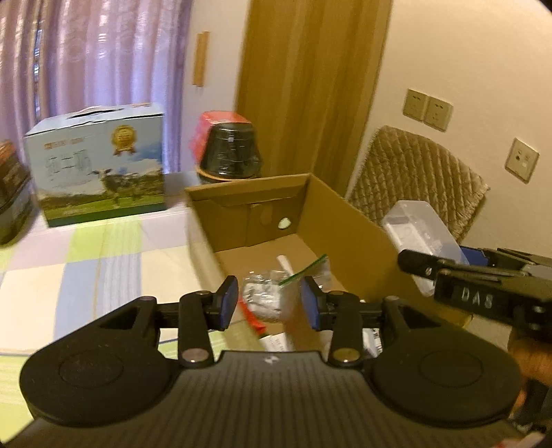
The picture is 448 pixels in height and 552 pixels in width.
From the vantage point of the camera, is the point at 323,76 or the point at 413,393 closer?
the point at 413,393

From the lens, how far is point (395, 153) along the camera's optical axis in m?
0.710

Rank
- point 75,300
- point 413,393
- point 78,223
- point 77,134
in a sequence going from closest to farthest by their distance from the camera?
point 413,393, point 75,300, point 77,134, point 78,223

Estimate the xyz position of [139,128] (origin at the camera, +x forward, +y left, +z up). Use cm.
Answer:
(37.7, 22.4, 15.6)

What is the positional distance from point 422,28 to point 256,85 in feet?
1.891

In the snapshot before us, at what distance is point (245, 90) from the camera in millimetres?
592

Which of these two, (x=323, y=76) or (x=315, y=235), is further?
(x=323, y=76)

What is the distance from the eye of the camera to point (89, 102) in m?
0.984

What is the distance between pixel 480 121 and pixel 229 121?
25.36 inches

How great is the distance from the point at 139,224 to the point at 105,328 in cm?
42.8

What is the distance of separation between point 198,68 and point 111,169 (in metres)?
0.634

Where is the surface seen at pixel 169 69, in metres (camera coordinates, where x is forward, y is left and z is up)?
(1.070, 0.515, 0.761)

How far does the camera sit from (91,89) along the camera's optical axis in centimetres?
94.8

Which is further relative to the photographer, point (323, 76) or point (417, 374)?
point (323, 76)

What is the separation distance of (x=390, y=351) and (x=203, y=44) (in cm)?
101.2

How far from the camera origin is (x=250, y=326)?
0.594 feet

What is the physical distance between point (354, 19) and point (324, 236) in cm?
67.7

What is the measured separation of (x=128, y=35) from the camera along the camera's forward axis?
87.2cm

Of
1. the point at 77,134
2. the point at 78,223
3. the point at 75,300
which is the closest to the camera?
the point at 75,300

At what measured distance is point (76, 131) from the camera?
1.050 feet

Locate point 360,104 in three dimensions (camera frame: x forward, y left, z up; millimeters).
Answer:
(787, -304, 396)

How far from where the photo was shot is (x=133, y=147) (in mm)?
390

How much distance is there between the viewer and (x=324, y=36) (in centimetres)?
58.4
